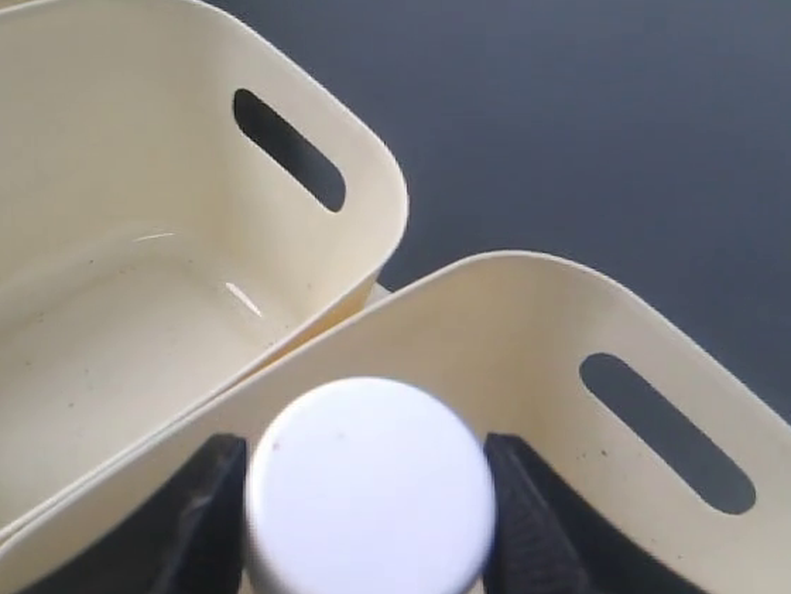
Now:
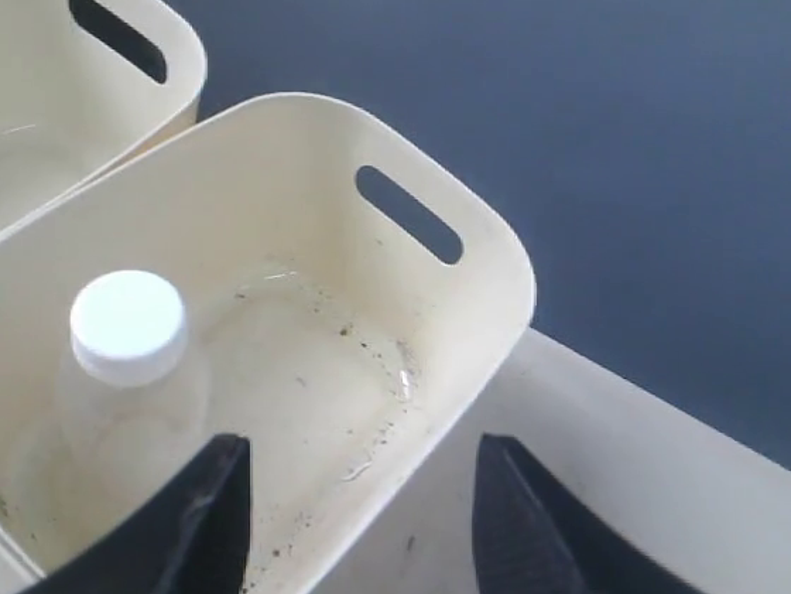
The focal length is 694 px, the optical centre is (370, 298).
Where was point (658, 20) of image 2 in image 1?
out of view
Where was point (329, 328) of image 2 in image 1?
hidden
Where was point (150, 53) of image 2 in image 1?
[325, 173]
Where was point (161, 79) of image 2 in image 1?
[335, 207]
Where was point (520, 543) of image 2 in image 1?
on the gripper
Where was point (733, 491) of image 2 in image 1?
out of view
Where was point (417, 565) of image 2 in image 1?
out of view
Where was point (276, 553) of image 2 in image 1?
out of view
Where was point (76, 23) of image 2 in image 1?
[239, 127]
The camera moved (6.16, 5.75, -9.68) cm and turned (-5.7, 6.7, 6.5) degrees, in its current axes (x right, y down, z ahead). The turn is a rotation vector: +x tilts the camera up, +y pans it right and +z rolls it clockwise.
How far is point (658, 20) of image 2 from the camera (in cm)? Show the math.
Same point in image 1: out of view, so can't triangulate
Depth ≈ 33.5 cm
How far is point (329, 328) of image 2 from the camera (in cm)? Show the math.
Same point in image 1: hidden, so can't triangulate
Depth ≈ 44.6 cm
